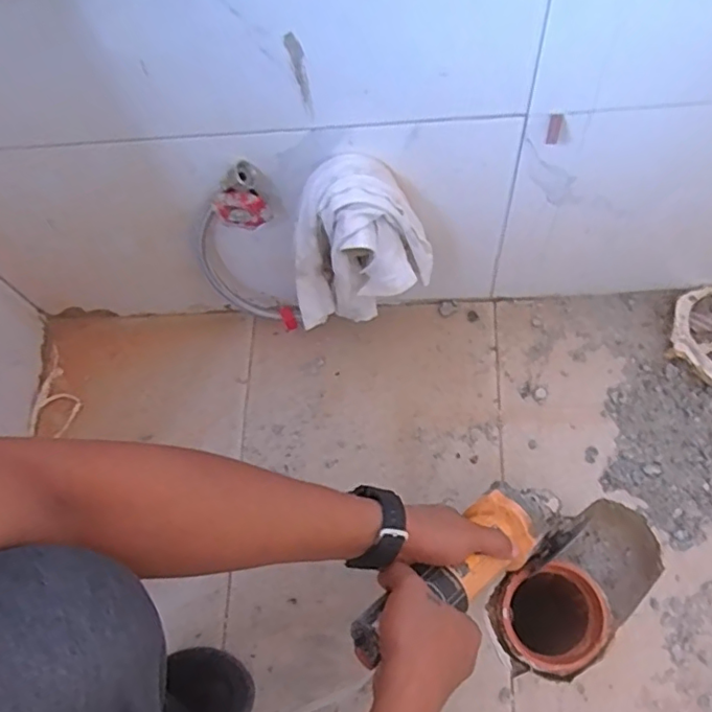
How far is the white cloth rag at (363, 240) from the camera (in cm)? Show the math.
Opposite edges: (359, 152), (359, 323)
Physical size ≈ 15.9 cm
Size in pixels = 323 - 152 = 171 px
Focal length ≈ 600 px
Distance from the camera = focal length · physical size / size in pixels = 600 · 15.9 / 171 = 55.8 cm
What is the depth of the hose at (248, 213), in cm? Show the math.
Opposite edges: (241, 159), (274, 321)
Physical size ≈ 17.1 cm
Size in pixels = √((274 - 241)² + (321 - 159)²) = 165 px
Distance from the camera = focal length · physical size / size in pixels = 600 · 17.1 / 165 = 62.2 cm
